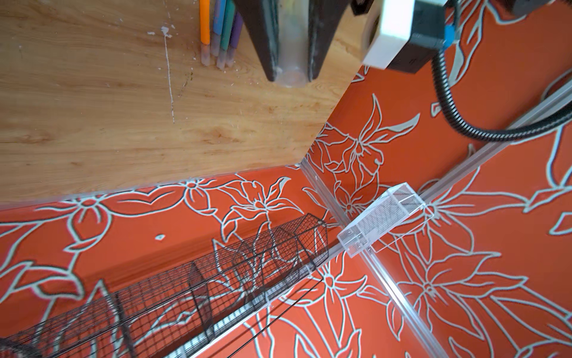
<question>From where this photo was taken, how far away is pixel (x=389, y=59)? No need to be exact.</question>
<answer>145 millimeters</answer>
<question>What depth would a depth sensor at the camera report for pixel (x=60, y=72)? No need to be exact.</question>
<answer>293 millimeters</answer>
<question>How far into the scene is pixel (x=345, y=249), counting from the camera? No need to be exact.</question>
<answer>696 millimeters</answer>
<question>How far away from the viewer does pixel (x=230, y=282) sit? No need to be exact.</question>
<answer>518 millimeters</answer>
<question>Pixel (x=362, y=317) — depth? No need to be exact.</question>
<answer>633 millimeters</answer>
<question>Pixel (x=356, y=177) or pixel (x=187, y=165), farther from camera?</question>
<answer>pixel (x=356, y=177)</answer>
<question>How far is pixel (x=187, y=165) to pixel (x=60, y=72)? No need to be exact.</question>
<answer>291 millimeters</answer>
